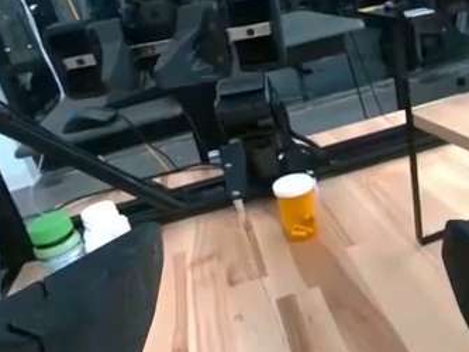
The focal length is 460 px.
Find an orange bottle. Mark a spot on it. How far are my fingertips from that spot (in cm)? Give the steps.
Where the fingertips would meet: pixel (311, 238), depth ~ 10.9 cm
Orange bottle: pixel (297, 206), depth ~ 50.6 cm
Forward = object depth - fingertip depth = 50.6 - 10.9 = 39.7 cm
Right of the fingertips ~ 2.3 cm
Down from the fingertips ~ 3.2 cm
Total distance = sqrt(forward**2 + right**2 + down**2) = sqrt(39.7**2 + 2.3**2 + 3.2**2) = 39.9 cm
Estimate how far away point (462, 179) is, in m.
0.56
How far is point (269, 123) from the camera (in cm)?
62.9
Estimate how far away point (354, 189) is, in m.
0.60
